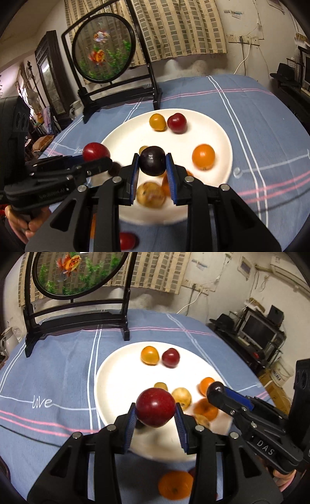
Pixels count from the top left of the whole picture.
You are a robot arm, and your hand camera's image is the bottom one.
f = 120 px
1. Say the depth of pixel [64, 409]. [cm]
14.9 cm.
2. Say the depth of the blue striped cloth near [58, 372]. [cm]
19.0 cm.
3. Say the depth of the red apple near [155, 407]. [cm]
9.7 cm.
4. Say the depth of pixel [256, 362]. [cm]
71.4 cm.
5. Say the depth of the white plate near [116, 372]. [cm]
21.3 cm.
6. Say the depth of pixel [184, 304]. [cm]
98.1 cm.
